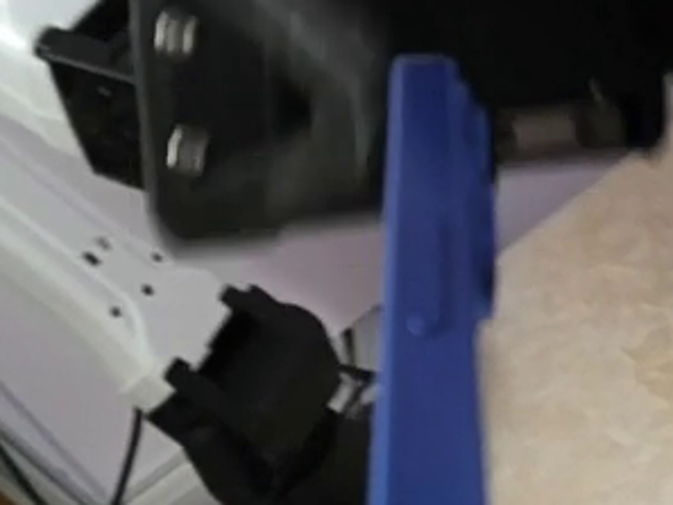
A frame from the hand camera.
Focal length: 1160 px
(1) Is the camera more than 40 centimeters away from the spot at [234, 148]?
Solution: No.
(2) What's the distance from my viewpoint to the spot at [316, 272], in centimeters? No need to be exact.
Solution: Somewhere near 80 centimeters.
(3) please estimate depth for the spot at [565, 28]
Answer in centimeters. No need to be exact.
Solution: The depth is 24 centimeters.
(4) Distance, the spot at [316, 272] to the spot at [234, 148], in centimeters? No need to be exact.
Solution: 60 centimeters or so.
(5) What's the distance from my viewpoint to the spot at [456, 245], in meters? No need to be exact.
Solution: The spot at [456, 245] sits about 0.10 meters away.
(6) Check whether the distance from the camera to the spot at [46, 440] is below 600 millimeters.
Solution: No.
